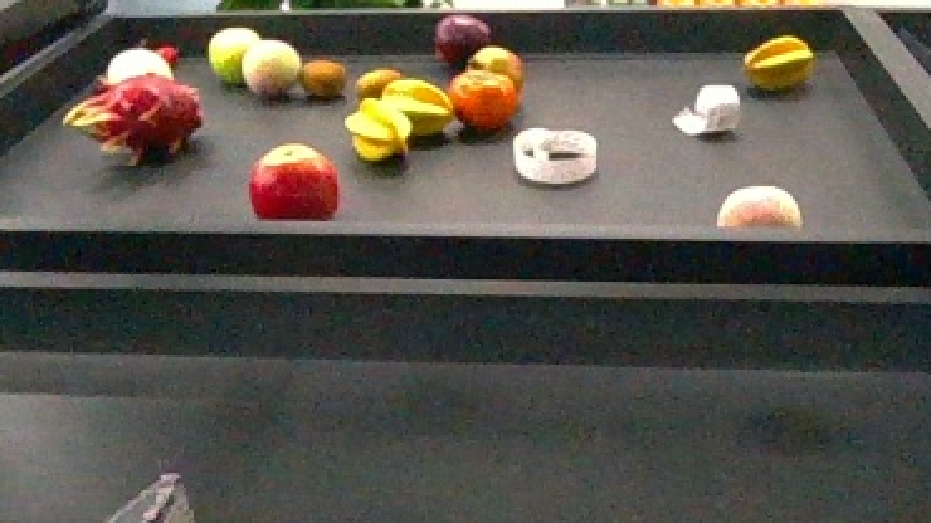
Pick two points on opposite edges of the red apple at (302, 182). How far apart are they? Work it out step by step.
Physical size ≈ 9.3 cm
Opposite edges: (250, 182), (338, 182)
Size in the image = 338 − 250 = 88 px
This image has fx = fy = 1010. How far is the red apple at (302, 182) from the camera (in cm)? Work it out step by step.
Depth = focal length × physical size ÷ size in the image = 1010 × 9.3 ÷ 88 = 106.7 cm
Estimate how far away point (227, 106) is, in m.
1.42
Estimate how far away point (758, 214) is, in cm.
101.8
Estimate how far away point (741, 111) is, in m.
1.35
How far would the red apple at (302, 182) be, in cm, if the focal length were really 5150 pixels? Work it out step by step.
Depth = focal length × physical size ÷ size in the image = 5150 × 9.3 ÷ 88 = 544.3 cm
